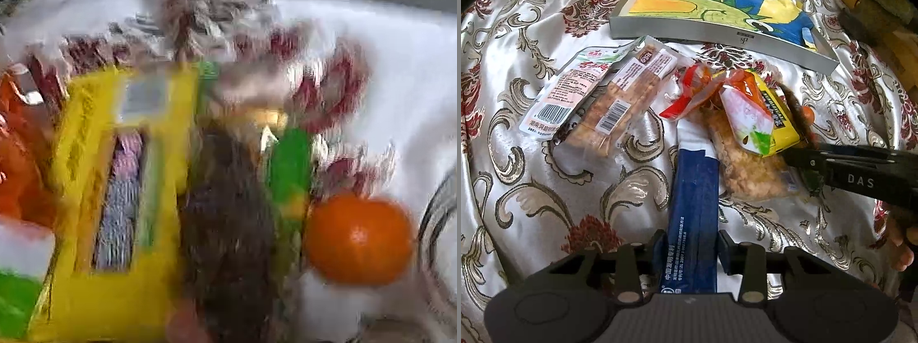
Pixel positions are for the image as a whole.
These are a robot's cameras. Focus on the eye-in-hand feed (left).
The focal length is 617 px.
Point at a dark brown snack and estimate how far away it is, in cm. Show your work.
Pixel: (228, 249)
Edge pixels: (180, 258), (277, 256)
Size in the image = sqrt((277 - 180)^2 + (258 - 256)^2) = 97 px
Physical size ≈ 2.7 cm
Depth = focal length * physical size / size in the image = 617 * 2.7 / 97 = 17.2 cm
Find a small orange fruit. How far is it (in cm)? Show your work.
Pixel: (357, 240)
Edge pixels: (304, 230), (414, 252)
Size in the image = sqrt((414 - 304)^2 + (252 - 230)^2) = 112 px
Physical size ≈ 3.3 cm
Depth = focal length * physical size / size in the image = 617 * 3.3 / 112 = 18.2 cm
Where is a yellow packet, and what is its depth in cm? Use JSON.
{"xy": [115, 207], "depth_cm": 17.9}
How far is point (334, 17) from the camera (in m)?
0.234
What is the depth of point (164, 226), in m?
0.174
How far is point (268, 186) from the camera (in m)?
0.189
